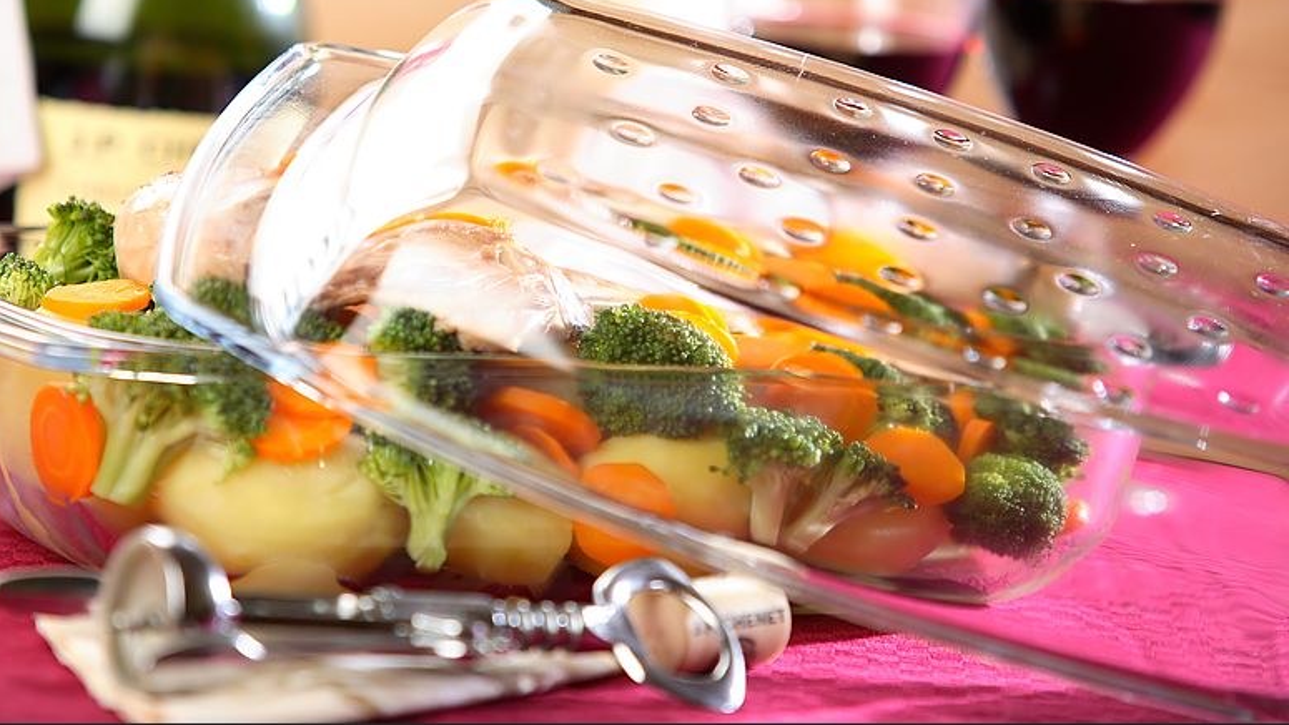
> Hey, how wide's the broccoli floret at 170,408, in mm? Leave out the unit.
43
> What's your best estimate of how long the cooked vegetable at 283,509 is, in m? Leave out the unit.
0.058
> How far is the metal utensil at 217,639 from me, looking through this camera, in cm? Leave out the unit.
57.8
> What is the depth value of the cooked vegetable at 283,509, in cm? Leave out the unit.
65.8
